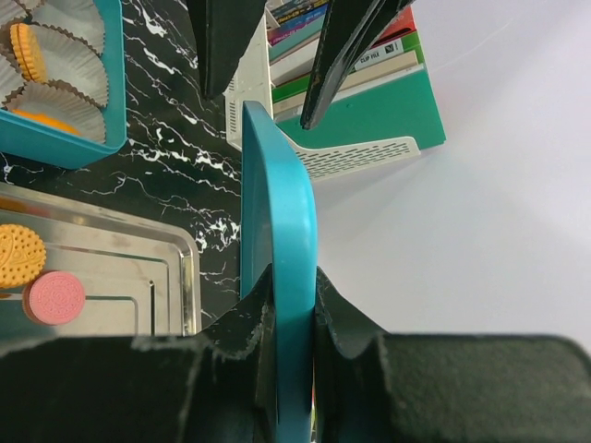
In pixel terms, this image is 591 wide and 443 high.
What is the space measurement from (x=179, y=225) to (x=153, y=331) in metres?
0.135

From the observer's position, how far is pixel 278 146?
4.36 inches

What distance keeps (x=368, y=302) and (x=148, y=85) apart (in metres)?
0.515

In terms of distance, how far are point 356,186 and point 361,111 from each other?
8.79 inches

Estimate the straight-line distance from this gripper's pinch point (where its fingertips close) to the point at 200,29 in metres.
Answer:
0.127

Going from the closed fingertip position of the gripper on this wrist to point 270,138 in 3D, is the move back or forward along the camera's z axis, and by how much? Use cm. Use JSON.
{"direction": "back", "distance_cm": 3.0}

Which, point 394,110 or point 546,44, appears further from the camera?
point 546,44

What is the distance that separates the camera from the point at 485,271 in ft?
1.993

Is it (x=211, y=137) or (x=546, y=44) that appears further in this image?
(x=546, y=44)

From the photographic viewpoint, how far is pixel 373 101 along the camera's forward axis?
531mm

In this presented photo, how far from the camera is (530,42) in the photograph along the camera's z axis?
0.651m

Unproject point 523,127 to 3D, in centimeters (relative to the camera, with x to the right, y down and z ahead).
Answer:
(39.2, -17.1, 62.7)

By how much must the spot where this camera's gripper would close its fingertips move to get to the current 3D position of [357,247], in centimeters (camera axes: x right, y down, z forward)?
(11.9, 2.5, 57.4)

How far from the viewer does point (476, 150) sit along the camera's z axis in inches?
25.84

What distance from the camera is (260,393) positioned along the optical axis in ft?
0.218

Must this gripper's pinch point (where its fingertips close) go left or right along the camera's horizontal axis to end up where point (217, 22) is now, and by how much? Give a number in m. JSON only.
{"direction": "left", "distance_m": 0.038}

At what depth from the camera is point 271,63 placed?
598 mm

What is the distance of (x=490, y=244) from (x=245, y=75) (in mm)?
507

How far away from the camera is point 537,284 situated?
0.569 metres

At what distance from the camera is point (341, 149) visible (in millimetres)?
664

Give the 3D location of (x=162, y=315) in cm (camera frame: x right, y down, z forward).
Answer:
(-15.3, 10.1, 40.4)

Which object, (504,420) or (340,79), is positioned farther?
(340,79)

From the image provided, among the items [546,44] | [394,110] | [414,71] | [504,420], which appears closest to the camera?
[504,420]

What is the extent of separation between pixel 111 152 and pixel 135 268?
0.414ft

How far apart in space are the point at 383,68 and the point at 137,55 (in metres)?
0.326

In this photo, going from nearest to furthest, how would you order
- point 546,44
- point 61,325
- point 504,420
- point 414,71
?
point 504,420 → point 61,325 → point 414,71 → point 546,44

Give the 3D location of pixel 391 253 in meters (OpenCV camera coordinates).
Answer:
(0.177, 0.053, 0.689)
